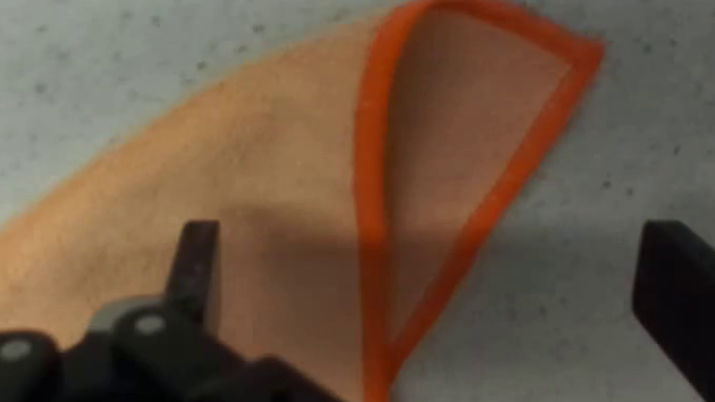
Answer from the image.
The surface at (15, 255) is how far from the surface at (473, 158), in inches? Round it. Digits only. 4
Report the depth value at the surface at (439, 220). Give it in inches. Round it. Digits only. 8
Guess how far the surface at (362, 205) is from the lens. Give it in inches. Round it. Digits only. 7
Tell me if the surface at (413, 134) is nearer to the camera than 10 inches. Yep
Find the depth of the surface at (343, 167). Give it in inches. Round it. Digits only. 7
What's the depth to the surface at (473, 158), in inches? Round it. Digits only. 7
